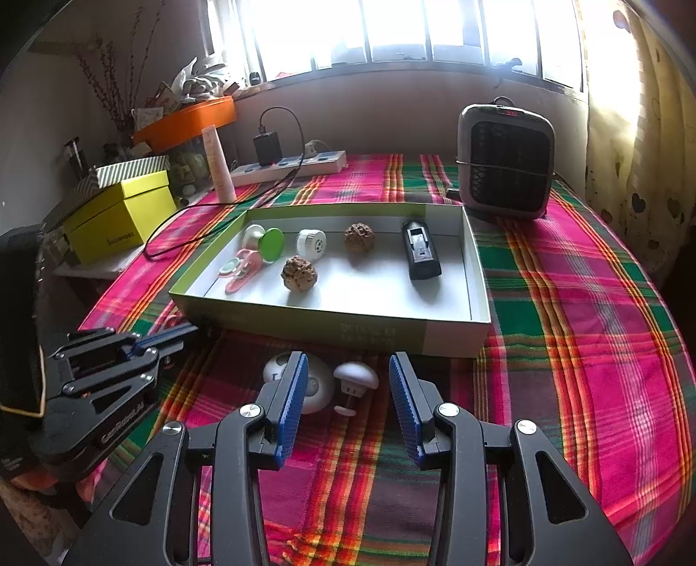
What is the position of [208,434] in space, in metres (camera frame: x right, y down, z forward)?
(-0.045, 0.046, 0.070)

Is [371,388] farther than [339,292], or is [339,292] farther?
[339,292]

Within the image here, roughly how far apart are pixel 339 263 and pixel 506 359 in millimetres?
163

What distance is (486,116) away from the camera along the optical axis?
20.9cm

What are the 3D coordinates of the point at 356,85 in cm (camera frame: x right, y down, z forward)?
(2.4, -47.7, 48.5)

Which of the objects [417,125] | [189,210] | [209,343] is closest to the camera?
[209,343]

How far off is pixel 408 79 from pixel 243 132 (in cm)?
44.8

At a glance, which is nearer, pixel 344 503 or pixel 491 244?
pixel 344 503

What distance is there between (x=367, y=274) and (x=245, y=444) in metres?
0.182

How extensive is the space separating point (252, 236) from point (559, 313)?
29.0 cm

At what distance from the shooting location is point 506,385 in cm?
13.8

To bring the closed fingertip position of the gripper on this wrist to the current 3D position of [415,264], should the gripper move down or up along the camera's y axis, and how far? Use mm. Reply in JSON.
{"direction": "up", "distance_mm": 58}

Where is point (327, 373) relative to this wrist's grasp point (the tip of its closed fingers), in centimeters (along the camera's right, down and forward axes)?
(-1.2, 1.2, 2.4)

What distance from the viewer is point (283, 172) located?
1.524 feet

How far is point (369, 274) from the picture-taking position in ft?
0.749

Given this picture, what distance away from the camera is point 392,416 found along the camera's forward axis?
0.455 ft

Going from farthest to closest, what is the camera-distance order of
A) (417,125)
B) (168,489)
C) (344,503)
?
(417,125)
(344,503)
(168,489)

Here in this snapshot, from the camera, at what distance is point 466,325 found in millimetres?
136

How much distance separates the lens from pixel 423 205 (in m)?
0.241

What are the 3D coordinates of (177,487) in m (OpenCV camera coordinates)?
(-0.043, 0.050, 0.045)

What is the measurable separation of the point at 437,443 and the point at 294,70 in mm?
769

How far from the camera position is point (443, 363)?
158 millimetres

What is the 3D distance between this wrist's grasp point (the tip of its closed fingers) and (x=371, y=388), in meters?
0.023

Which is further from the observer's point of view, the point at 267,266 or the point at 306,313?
the point at 267,266

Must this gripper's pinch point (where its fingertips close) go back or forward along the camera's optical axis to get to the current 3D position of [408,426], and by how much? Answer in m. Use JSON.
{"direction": "back", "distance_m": 0.049}

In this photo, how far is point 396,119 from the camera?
20.36 inches

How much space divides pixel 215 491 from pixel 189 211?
52.8cm
